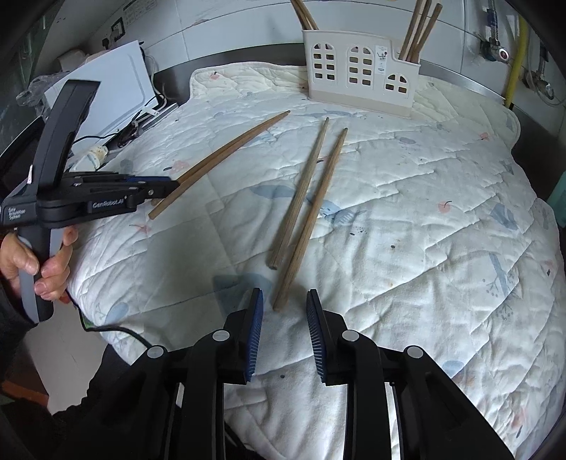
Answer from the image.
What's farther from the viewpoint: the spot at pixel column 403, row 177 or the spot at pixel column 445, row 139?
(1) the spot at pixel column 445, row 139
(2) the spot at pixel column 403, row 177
(1)
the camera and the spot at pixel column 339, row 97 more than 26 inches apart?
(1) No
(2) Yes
(1)
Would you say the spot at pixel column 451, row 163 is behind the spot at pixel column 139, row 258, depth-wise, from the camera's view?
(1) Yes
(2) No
(1)
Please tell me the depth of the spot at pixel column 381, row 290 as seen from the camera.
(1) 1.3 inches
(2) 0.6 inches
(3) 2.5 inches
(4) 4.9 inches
(4)
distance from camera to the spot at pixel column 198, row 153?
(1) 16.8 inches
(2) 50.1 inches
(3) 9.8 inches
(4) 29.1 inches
(3)
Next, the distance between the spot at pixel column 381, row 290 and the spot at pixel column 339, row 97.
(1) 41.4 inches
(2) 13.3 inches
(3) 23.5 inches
(2)
